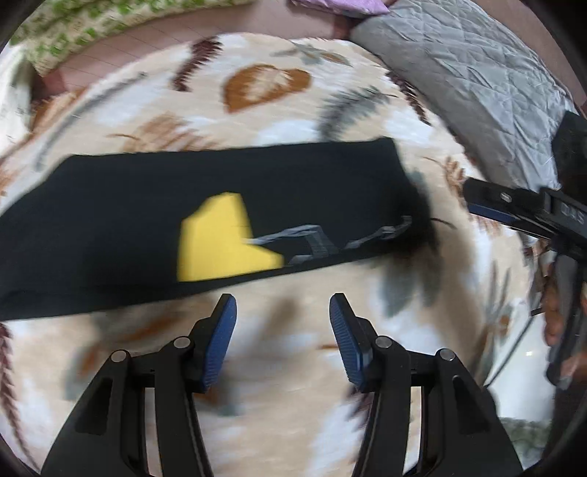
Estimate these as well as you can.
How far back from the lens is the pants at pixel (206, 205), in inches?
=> 6.1 inches
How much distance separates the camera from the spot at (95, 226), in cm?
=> 13.3 centimeters
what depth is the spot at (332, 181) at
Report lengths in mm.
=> 176 millimeters
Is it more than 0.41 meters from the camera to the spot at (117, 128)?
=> no
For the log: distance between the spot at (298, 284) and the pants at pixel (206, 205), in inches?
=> 3.5 inches
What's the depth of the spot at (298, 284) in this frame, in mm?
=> 161 millimeters
